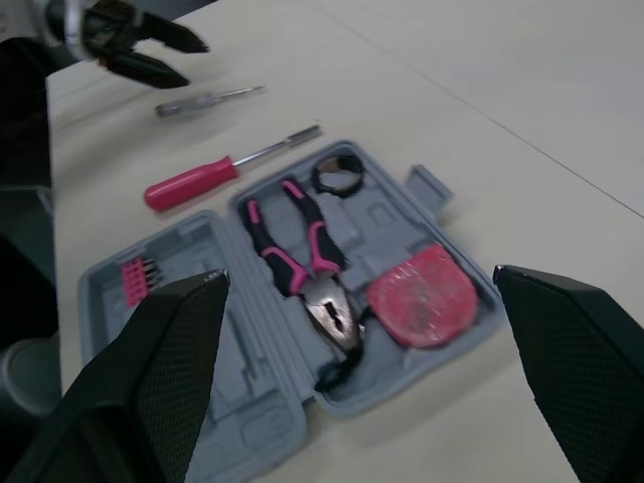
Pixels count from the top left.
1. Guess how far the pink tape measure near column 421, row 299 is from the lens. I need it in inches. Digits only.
9.1
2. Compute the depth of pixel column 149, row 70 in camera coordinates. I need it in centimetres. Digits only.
39.7
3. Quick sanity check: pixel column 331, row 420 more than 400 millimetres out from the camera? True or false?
False
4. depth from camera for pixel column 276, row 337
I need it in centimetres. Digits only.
24.0
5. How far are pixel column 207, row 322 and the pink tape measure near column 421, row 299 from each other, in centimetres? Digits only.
16.6
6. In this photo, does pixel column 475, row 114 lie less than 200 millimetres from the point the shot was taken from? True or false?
False
